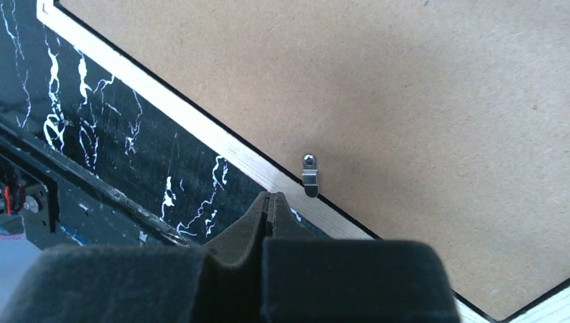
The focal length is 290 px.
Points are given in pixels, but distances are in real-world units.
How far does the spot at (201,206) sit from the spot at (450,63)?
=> 17.6 cm or so.
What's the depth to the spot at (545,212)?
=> The spot at (545,212) sits about 11.6 cm away.
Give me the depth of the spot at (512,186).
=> It's roughly 11.7 cm from the lens.
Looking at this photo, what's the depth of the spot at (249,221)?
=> Looks like 10.0 cm.
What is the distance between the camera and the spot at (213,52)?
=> 15.2 cm or so.
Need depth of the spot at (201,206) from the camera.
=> Close to 21.5 cm.
